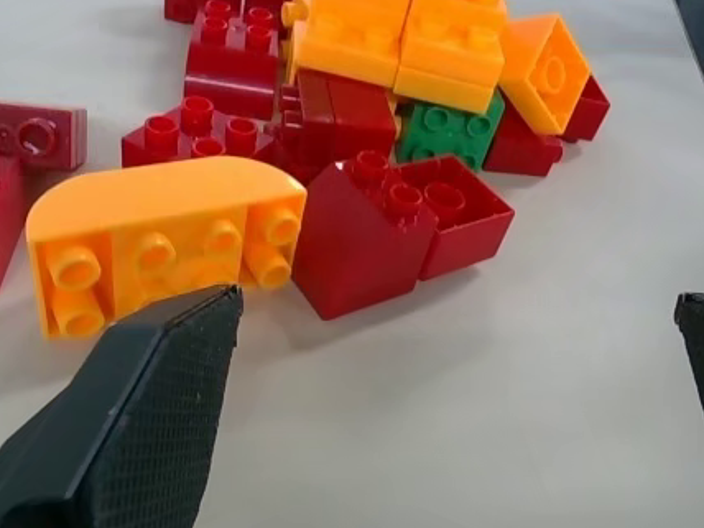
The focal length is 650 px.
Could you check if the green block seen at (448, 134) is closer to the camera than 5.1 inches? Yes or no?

no

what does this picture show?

a bunch of red, yellow-orange and green toy building blocks on a pale surface, with black gripper fingers at the edges.

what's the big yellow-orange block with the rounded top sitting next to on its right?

it's next to a red block with a slanted side.

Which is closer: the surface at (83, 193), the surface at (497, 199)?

the surface at (83, 193)

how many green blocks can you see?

just one

